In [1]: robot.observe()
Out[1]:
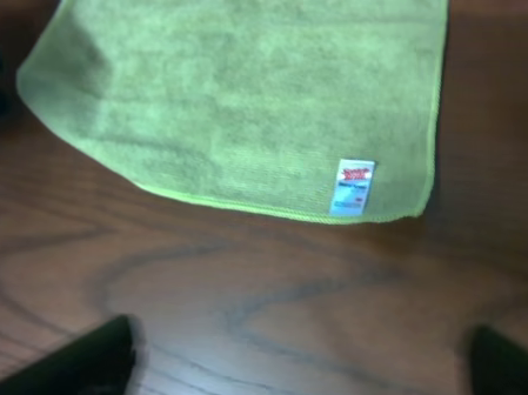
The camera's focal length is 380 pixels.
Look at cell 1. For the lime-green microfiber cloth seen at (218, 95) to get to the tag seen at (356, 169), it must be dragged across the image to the right.
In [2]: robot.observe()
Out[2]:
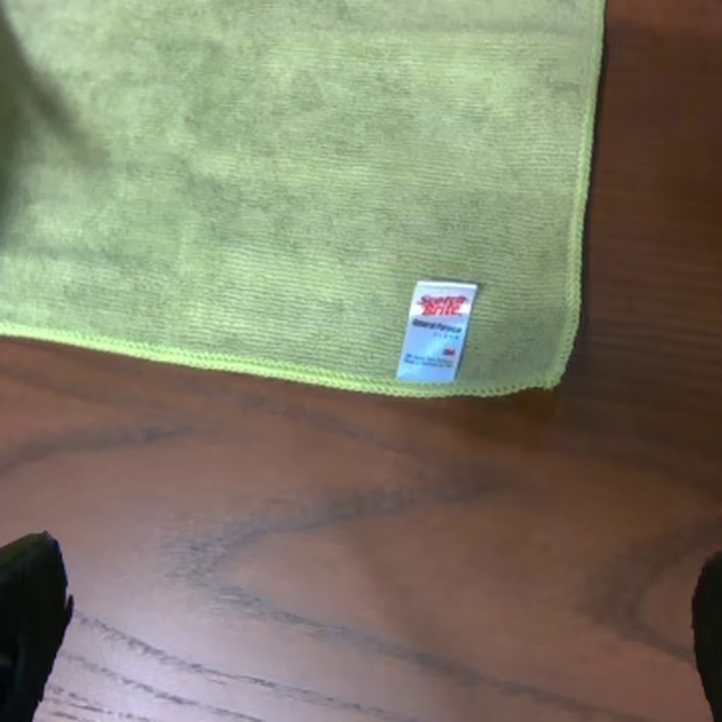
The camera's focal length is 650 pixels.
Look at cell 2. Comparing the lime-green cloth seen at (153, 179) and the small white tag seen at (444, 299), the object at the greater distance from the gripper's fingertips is the lime-green cloth.
